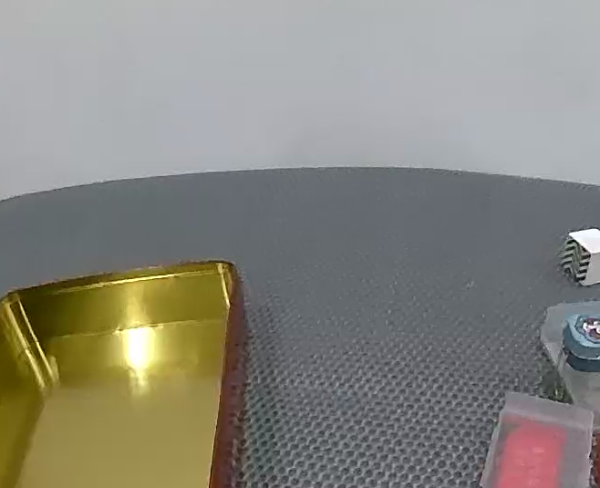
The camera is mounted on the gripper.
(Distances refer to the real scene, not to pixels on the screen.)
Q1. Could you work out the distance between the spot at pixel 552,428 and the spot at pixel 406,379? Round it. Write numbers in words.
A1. nine centimetres

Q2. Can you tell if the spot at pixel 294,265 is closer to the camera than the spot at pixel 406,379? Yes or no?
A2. no

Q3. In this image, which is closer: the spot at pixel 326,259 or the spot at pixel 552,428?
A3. the spot at pixel 552,428

